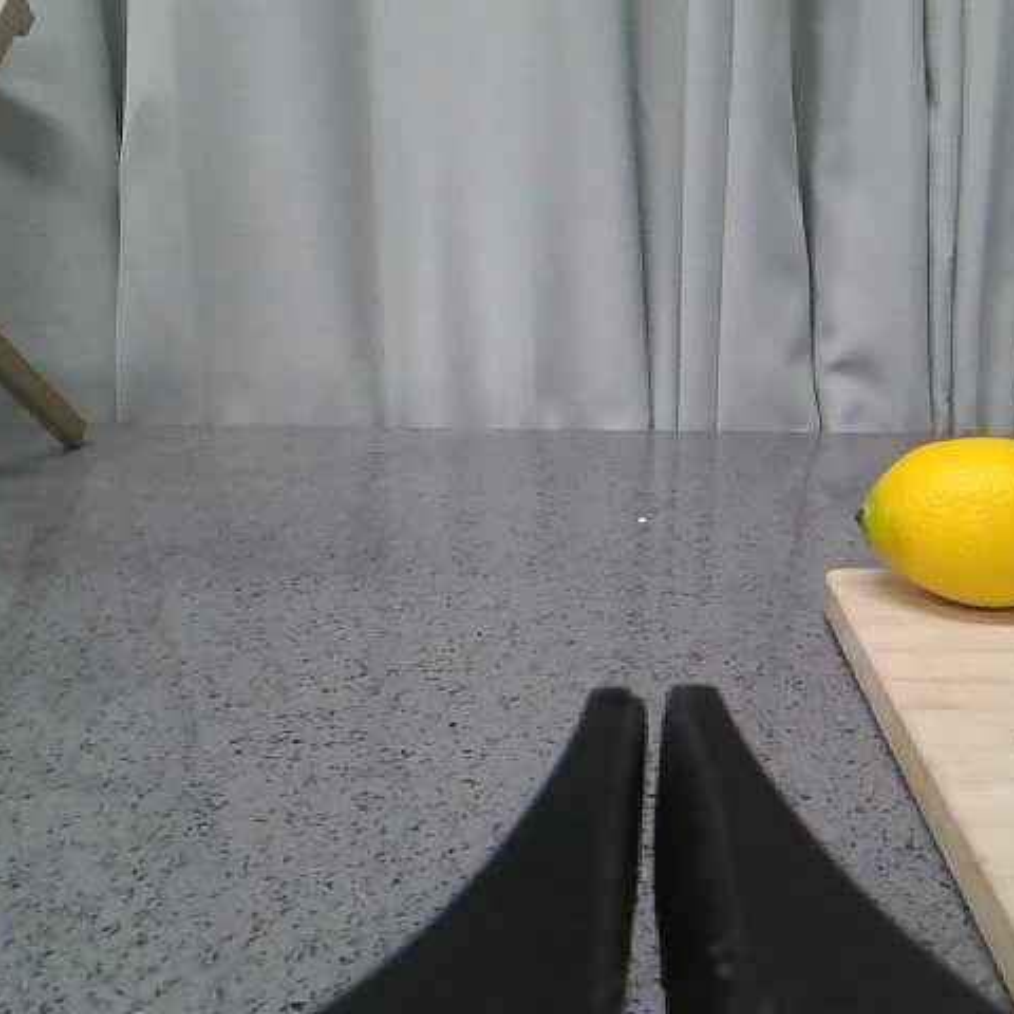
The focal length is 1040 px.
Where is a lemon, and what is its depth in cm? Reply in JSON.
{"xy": [989, 522], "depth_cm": 37.6}
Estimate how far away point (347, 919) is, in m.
0.259
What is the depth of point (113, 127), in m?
0.677
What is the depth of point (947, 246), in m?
0.717
